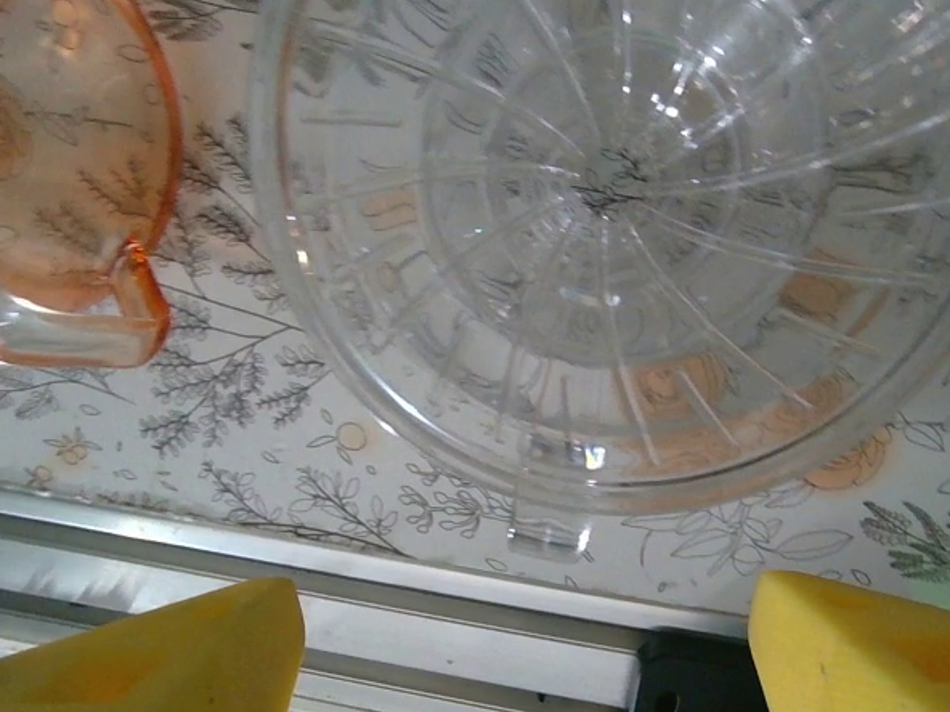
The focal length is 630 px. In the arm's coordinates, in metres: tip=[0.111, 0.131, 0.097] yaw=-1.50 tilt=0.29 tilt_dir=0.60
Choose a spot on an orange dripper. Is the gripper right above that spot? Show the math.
Orange dripper: pixel (64, 190)
Going straight down, the gripper lands at: (566, 431)
Error right in the image ≈ -0.146 m
Error up in the image ≈ 0.071 m
Image right, in the arm's axes = (cos(yaw), sin(yaw)) = (cos(-1.50), sin(-1.50)) = (0.071, -0.997)
Image up, in the arm's axes = (-sin(yaw), cos(yaw)) = (0.997, 0.071)
Move = error right · image right + error up · image up = -0.146 · (0.071, -0.997) + 0.071 · (0.997, 0.071) = (0.060, 0.151) m
Goal = tip + move = (0.111, 0.131) + (0.060, 0.151) = (0.171, 0.282) m
Length of the move = √(0.060² + 0.151²) = 0.162 m
Lined up (within 0.02 m)? 0.162 ≥ 0.02, so no
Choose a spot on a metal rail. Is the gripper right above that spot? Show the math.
Metal rail: pixel (401, 590)
Going straight down, the gripper lands at: (566, 431)
Error right in the image ≈ -0.051 m
Error up in the image ≈ -0.055 m
Image right, in the arm's axes = (cos(yaw), sin(yaw)) = (cos(-1.50), sin(-1.50)) = (0.071, -0.997)
Image up, in the arm's axes = (-sin(yaw), cos(yaw)) = (0.997, 0.071)
Move = error right · image right + error up · image up = -0.051 · (0.071, -0.997) + (-0.055) · (0.997, 0.071) = (-0.058, 0.047) m
Goal = tip + move = (0.111, 0.131) + (-0.058, 0.047) = (0.053, 0.178) m
Length of the move = √((-0.058)² + 0.047²) = 0.075 m
Lined up (within 0.02 m)? 0.075 ≥ 0.02, so no
